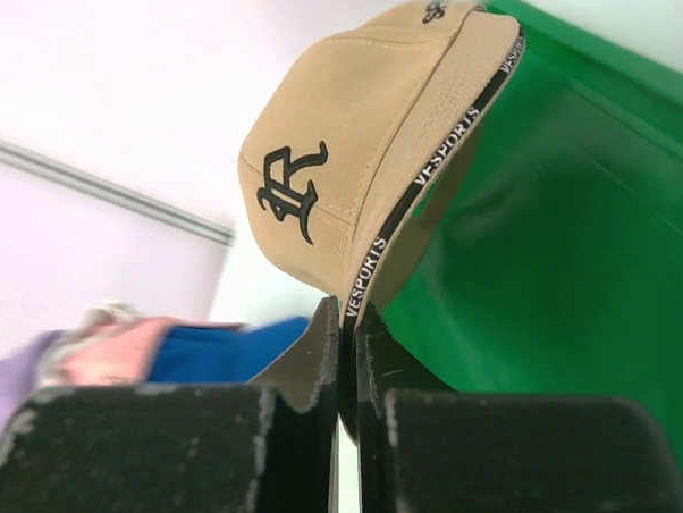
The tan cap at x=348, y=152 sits 0.13 m from the camera.
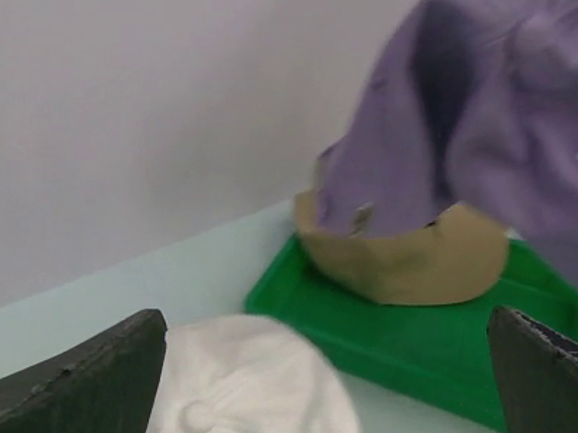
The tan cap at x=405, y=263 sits 0.68 m from the camera.
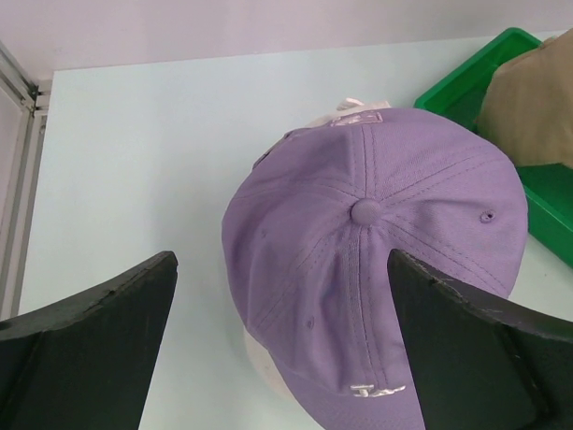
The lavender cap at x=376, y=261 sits 0.18 m from the camera.
